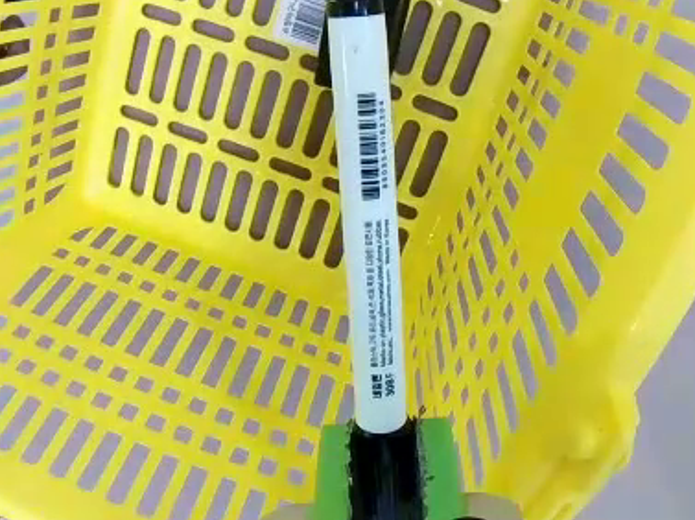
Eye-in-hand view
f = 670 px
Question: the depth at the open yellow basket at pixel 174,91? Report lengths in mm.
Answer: 314

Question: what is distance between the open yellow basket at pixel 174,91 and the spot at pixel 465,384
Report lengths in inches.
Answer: 7.8

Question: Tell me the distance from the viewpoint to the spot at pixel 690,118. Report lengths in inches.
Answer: 5.2

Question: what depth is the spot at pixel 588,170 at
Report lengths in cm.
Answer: 17.9

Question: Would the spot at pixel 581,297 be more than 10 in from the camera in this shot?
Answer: No

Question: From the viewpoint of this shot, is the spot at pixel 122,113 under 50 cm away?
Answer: Yes

